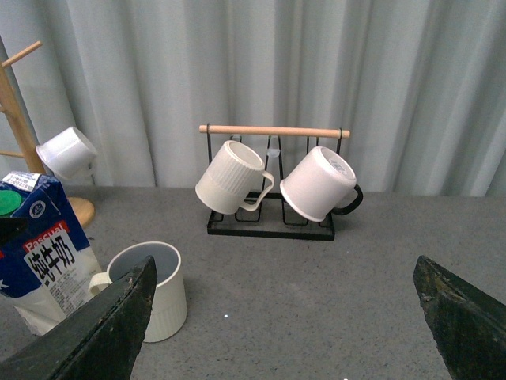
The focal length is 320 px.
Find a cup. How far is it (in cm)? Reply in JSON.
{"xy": [236, 168], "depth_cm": 47.6}
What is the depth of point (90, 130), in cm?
65.1
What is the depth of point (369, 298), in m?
0.443
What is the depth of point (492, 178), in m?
0.676
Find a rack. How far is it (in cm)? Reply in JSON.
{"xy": [274, 219], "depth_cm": 60.1}
